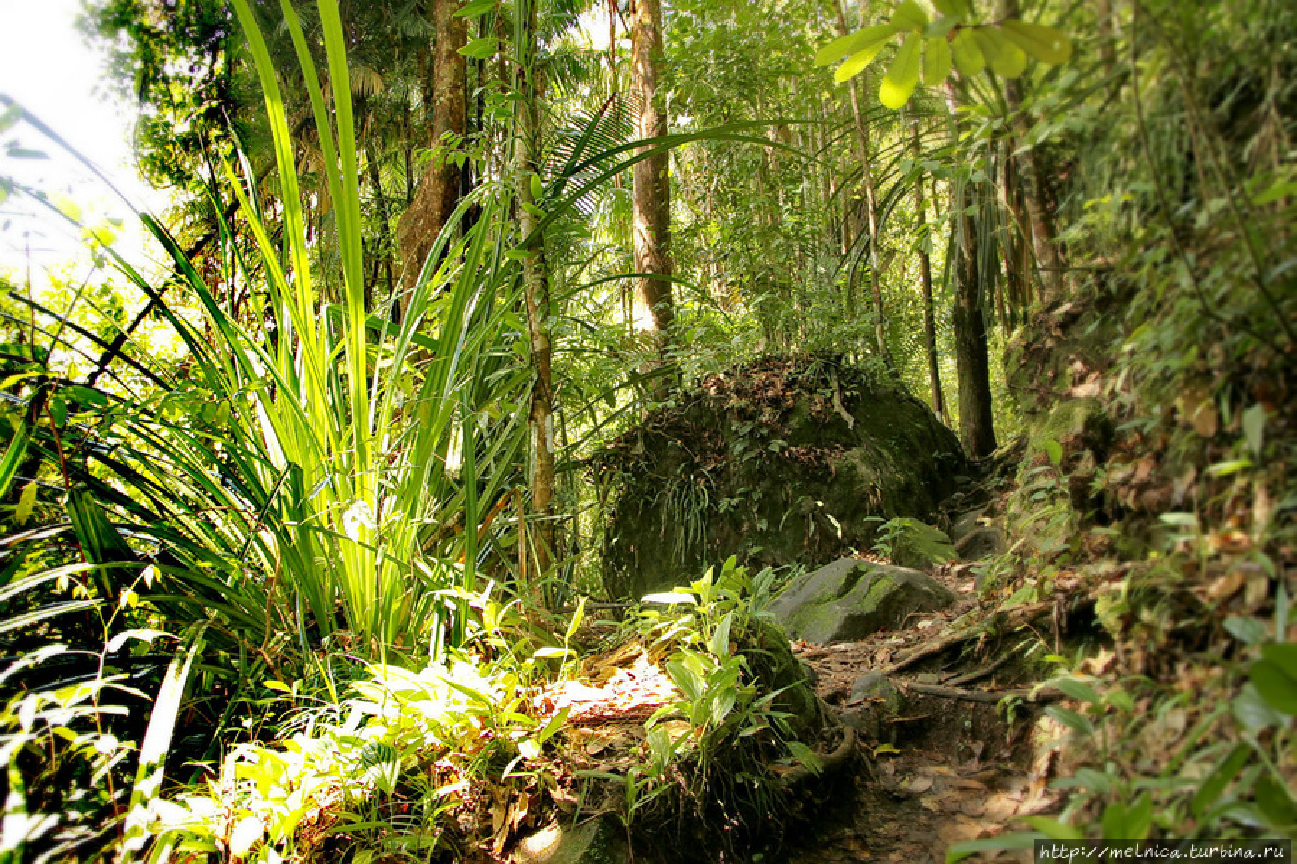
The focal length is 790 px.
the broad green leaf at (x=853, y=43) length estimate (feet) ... 0.7
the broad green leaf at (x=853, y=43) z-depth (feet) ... 6.3
